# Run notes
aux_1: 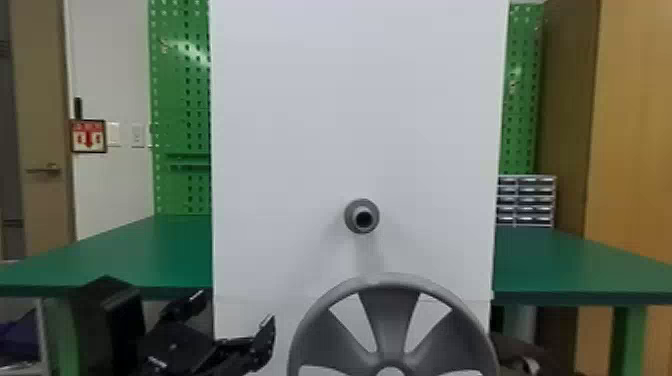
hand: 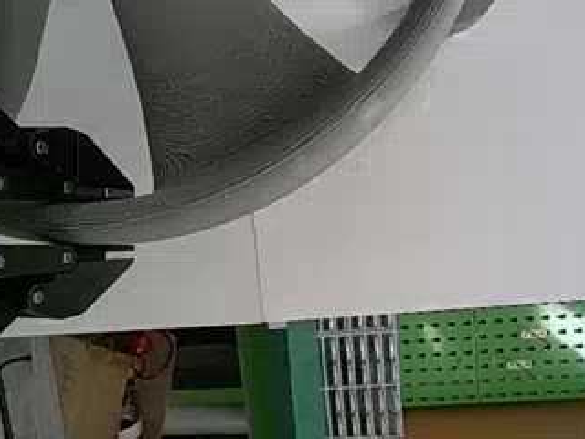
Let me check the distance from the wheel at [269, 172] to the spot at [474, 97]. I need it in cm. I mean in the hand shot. approx. 34.8 cm
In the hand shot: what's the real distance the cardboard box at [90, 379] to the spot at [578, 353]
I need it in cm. approx. 139.3 cm
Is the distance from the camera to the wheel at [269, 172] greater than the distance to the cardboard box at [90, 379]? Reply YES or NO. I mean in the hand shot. NO
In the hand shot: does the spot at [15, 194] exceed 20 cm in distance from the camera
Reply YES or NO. NO
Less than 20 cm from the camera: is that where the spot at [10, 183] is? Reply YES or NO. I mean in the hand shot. YES
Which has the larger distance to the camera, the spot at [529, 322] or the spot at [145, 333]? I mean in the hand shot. the spot at [529, 322]
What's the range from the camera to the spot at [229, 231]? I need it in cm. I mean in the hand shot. approx. 42.3 cm
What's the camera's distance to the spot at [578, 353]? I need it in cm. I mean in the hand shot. approx. 123.4 cm
